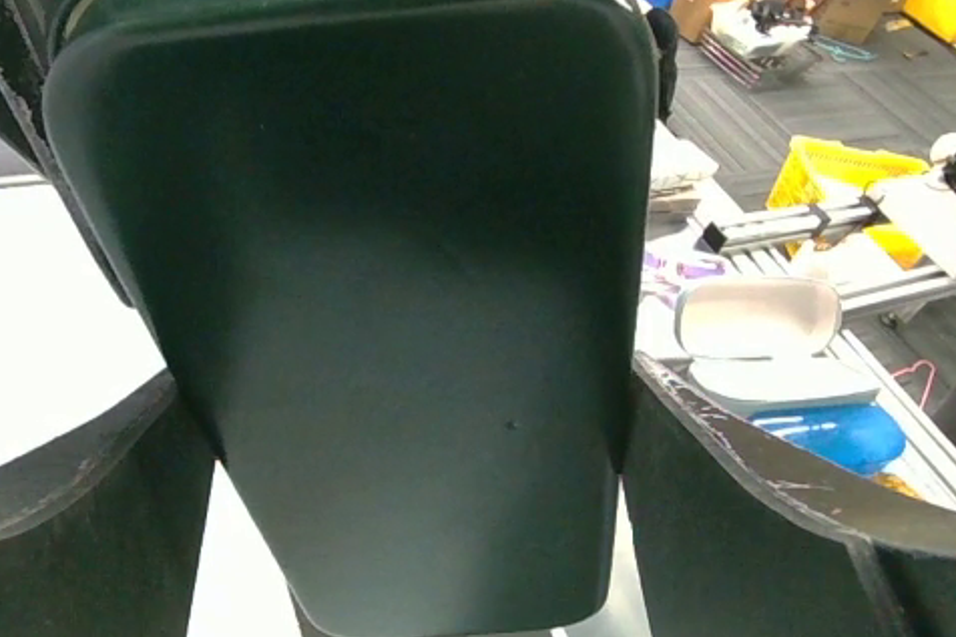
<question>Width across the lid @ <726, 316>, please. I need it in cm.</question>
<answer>about 7.5 centimetres</answer>
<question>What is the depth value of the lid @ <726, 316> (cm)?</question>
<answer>about 74.3 centimetres</answer>
